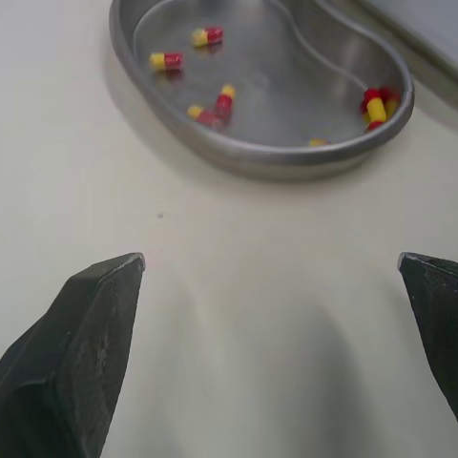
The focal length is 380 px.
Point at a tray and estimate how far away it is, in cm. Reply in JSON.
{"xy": [300, 64], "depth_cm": 19.2}
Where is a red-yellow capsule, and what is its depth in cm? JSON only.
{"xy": [208, 35], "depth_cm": 20.1}
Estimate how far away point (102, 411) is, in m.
0.070
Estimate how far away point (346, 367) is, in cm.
12.0
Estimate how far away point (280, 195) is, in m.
0.155
